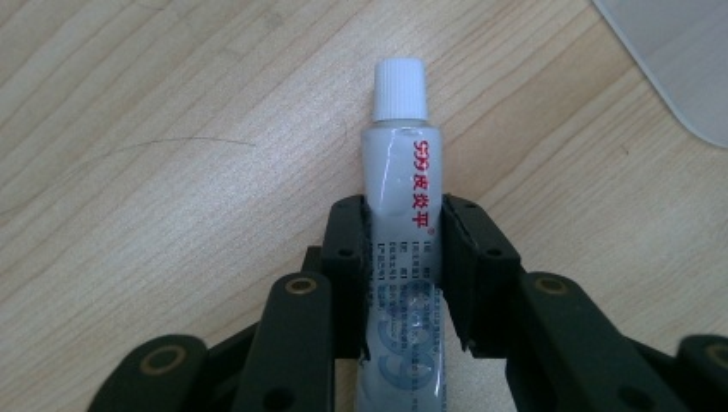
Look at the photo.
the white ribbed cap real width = 1.2 centimeters.
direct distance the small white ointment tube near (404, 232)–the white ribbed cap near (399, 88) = 3.3 centimeters.
